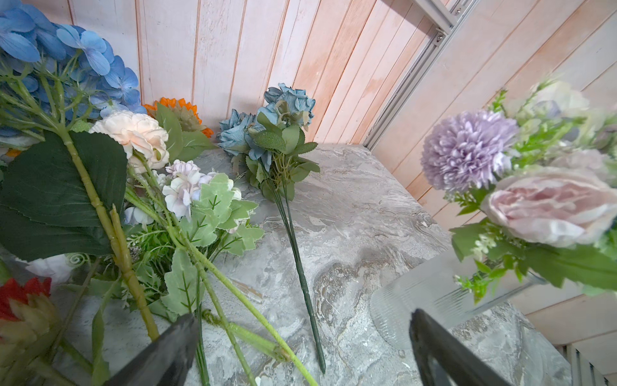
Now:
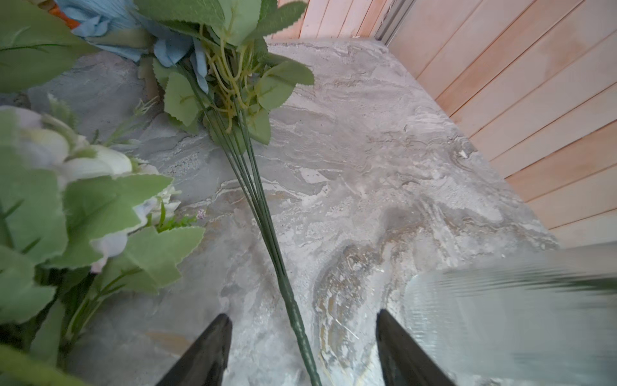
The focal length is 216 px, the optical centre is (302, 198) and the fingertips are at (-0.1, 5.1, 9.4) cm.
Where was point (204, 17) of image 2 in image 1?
[277, 145]
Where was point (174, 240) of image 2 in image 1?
[253, 232]
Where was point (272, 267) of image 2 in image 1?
[293, 263]
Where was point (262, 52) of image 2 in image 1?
[296, 157]
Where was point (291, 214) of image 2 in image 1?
[303, 239]
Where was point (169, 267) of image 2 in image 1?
[251, 242]
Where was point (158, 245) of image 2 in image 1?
[247, 232]
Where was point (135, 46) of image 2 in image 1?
[239, 150]
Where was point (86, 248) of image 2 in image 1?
[232, 221]
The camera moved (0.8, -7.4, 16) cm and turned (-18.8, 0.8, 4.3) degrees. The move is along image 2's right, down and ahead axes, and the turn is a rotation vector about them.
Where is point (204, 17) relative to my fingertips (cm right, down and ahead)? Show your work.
In image 1: (277, 145)
Lens distortion: small
Corrected for the turn = (277, 145) rotated by (18.8, -0.8, -4.3) degrees = (262, 62)
Parallax in x = 262 - 204 = 58 px
Pixels from centre = 262 - 302 = -40 px
Depth = (focal length × move right - pixels from centre × move ahead) / parallax = (216 × 0.8 - (-40) × 16) / 58 = (172.8 - (-640)) / 58 = 812.8 / 58 = 14.0 cm
Right of the camera ≈ -6.3 cm
Down from the camera ≈ -11.0 cm
From the fingertips = (right, down, depth) - fingertips = (-6.3, -11.0, 14.0) - (-0.1, 5.1, 9.4) = (-6.2, -16.1, 4.6) cm
Between the fingers? no
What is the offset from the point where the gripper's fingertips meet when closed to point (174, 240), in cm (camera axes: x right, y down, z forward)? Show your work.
In image 1: (253, 232)
Lens distortion: small
Corrected for the turn = (253, 232) rotated by (18.8, -0.8, -4.3) degrees = (250, 164)
Parallax in x = 250 - 174 = 76 px
Pixels from centre = 250 - 302 = -52 px
Depth = (focal length × move right - pixels from centre × move ahead) / parallax = (216 × 0.8 - (-52) × 16) / 76 = (172.8 - (-832)) / 76 = 1004.8 / 76 = 13.2 cm
Right of the camera ≈ -7.8 cm
Down from the camera ≈ 2.4 cm
From the fingertips = (right, down, depth) - fingertips = (-7.8, 2.4, 13.2) - (-0.1, 5.1, 9.4) = (-7.7, -2.7, 3.8) cm
Between the fingers? no
